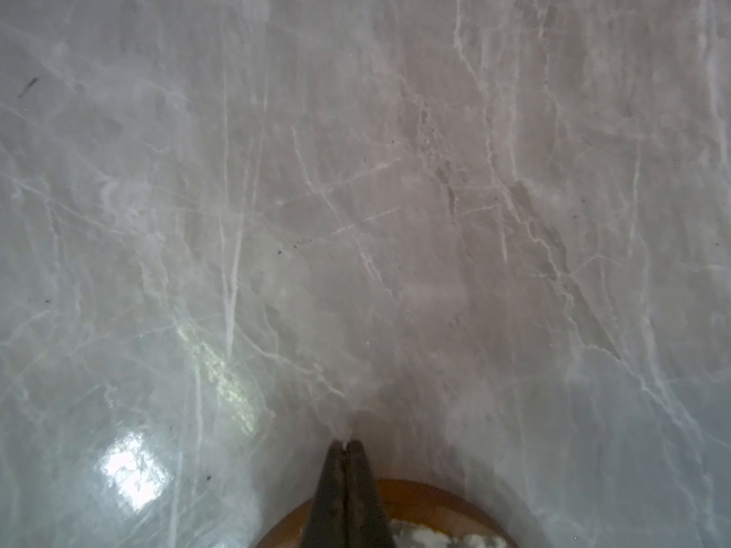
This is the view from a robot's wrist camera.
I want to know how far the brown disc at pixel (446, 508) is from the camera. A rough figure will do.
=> Estimated at 10 cm.
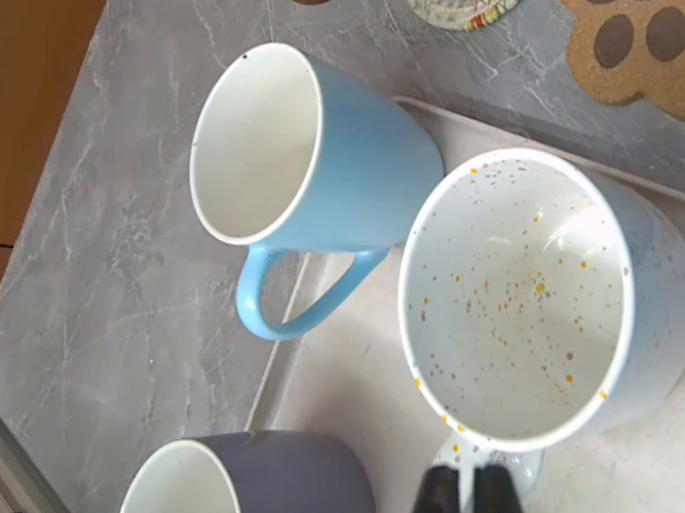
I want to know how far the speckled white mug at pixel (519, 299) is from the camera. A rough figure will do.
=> Estimated at 31 cm.
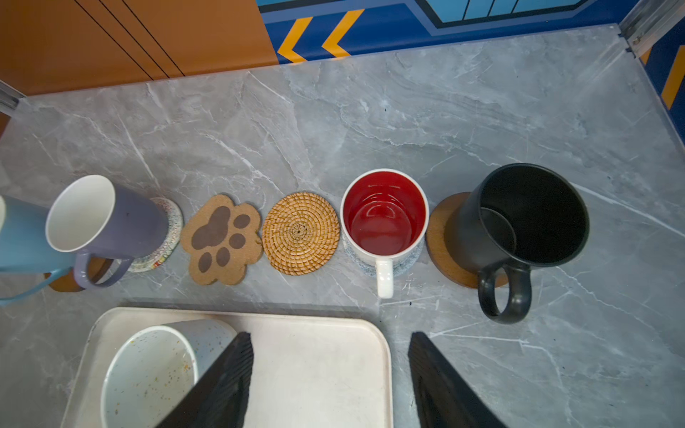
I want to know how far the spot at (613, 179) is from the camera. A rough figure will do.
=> Estimated at 29 cm.
